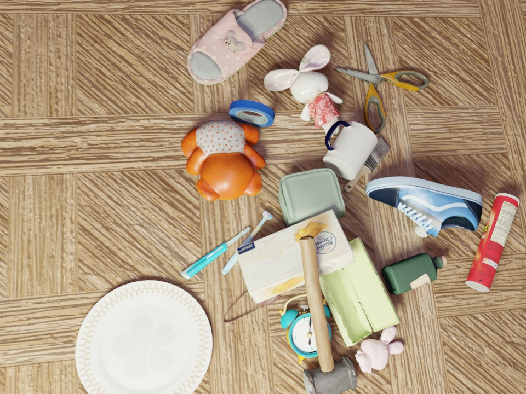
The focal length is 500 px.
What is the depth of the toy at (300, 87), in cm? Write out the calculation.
Opposite edges: (290, 69), (327, 131)
Real size parallel to the image plane ≈ 15.7 cm
Apparent size = √((327 − 290)² + (131 − 69)²) = 72 px
Depth = focal length × real size / apparent size = 500 × 15.7 / 72 = 109.0 cm
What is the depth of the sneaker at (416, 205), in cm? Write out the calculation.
Opposite edges: (366, 193), (479, 220)
Real size parallel to the image plane ≈ 24.0 cm
Apparent size = √((479 − 366)² + (220 − 193)²) = 116 px
Depth = focal length × real size / apparent size = 500 × 24.0 / 116 = 103.4 cm
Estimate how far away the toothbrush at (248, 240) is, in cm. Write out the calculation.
Opposite edges: (269, 212), (225, 274)
Real size parallel to the image plane ≈ 15.4 cm
Apparent size = √((269 − 225)² + (274 − 212)²) = 76 px
Depth = focal length × real size / apparent size = 500 × 15.4 / 76 = 101.3 cm
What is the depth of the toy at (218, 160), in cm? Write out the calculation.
Opposite edges: (186, 164), (265, 164)
Real size parallel to the image plane ≈ 16.0 cm
Apparent size = 265 − 186 = 79 px
Depth = focal length × real size / apparent size = 500 × 16.0 / 79 = 101.3 cm
